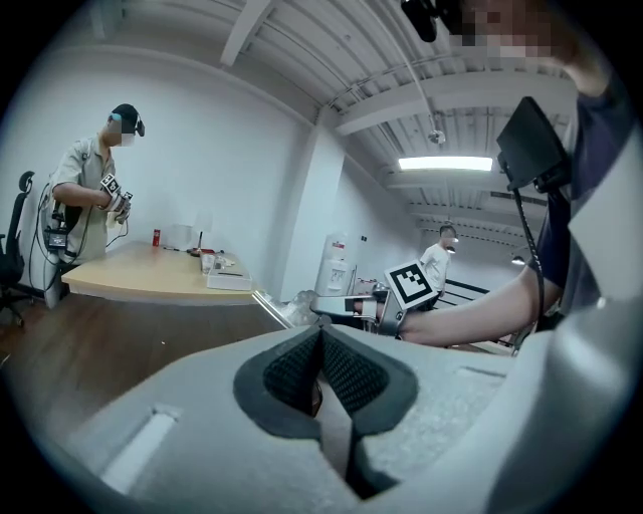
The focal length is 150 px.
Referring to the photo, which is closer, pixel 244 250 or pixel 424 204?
pixel 244 250

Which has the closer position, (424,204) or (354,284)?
(354,284)

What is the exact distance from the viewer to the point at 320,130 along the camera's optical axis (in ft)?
5.188

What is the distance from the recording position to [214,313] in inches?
17.41

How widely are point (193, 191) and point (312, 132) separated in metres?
1.595

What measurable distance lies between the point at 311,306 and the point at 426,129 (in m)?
2.681

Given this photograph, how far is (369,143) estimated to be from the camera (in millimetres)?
2243

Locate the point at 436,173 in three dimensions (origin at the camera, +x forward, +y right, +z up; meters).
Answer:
(2.323, 2.244, 1.581)

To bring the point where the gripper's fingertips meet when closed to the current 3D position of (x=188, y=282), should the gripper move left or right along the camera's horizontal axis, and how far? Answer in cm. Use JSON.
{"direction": "left", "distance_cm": 64.0}

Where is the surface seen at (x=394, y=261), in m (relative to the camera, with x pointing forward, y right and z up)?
(4.370, 2.242, -0.219)

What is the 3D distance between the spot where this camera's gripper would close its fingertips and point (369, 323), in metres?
0.133

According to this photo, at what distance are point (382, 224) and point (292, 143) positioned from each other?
265.8 centimetres

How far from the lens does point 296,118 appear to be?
5.078ft

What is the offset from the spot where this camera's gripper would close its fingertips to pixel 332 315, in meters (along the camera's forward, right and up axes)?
(0.117, 0.009, -0.043)

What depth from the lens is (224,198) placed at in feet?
4.268

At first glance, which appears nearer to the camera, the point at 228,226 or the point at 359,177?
the point at 228,226

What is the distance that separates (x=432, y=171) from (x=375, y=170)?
1.165 meters

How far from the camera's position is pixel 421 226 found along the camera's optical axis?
15.562 ft

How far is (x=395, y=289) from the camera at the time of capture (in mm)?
194

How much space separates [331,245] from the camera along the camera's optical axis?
2.296 m

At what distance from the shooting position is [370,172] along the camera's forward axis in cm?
264.5

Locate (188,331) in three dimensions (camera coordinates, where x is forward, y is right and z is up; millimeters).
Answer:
(320, -373, -219)

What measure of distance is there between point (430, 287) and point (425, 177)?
3.398 meters

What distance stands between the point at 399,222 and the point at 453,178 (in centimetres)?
207.6

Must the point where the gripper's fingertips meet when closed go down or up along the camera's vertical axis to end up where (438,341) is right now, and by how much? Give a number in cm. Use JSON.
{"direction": "down", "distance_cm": 7.7}

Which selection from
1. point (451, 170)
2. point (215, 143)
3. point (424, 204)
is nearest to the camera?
point (215, 143)

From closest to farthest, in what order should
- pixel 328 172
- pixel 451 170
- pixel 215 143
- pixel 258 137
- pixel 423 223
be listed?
pixel 215 143 → pixel 258 137 → pixel 328 172 → pixel 451 170 → pixel 423 223
